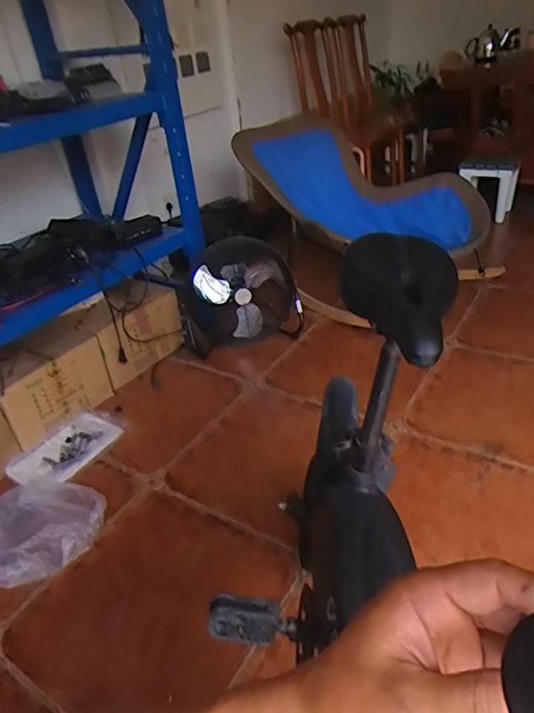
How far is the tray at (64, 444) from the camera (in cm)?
146.6
